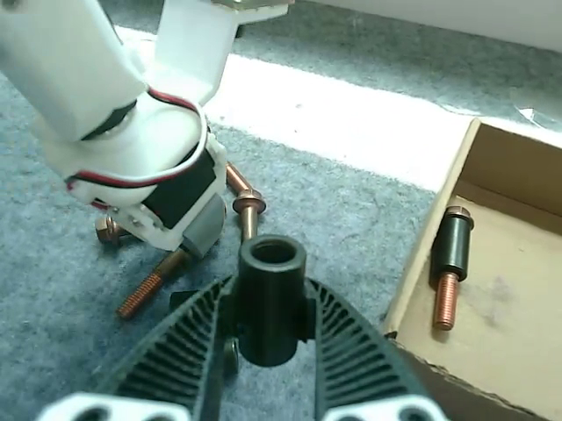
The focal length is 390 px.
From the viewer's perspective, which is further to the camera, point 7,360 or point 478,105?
point 478,105

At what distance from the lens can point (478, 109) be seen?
326 mm

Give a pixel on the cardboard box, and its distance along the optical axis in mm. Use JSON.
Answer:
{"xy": [421, 258], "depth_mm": 176}

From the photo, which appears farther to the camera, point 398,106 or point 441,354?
point 398,106

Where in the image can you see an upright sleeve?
(273, 258)

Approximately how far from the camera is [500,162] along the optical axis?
0.250m

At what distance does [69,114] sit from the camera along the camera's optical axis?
12.8 centimetres

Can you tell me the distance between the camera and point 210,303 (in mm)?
108

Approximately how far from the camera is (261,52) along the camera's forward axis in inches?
14.56

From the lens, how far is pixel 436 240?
230mm

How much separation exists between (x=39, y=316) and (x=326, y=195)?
178mm

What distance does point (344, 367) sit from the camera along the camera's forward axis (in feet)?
0.283

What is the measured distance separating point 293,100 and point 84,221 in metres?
0.181

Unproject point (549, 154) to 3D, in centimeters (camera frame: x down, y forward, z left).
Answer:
(-3.3, 23.2, -15.1)

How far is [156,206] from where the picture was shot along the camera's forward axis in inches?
5.99

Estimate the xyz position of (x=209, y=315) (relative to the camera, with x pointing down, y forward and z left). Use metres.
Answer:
(0.027, 0.104, 0.021)

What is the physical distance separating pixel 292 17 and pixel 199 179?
0.310m

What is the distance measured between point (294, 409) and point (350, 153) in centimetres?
17.7

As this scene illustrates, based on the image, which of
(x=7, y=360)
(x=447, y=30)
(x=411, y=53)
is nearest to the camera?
(x=7, y=360)
